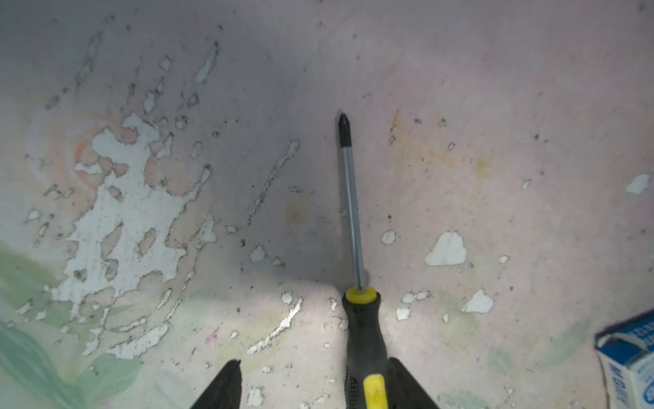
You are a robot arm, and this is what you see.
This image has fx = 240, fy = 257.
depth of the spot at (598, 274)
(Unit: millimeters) 137 mm
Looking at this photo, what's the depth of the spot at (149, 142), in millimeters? 100 mm
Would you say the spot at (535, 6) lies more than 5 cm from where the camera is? yes
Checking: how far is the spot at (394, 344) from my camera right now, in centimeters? 13.0 cm
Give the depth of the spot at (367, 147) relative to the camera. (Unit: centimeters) 11.1 cm
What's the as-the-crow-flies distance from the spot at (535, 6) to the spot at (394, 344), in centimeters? 15.5 cm
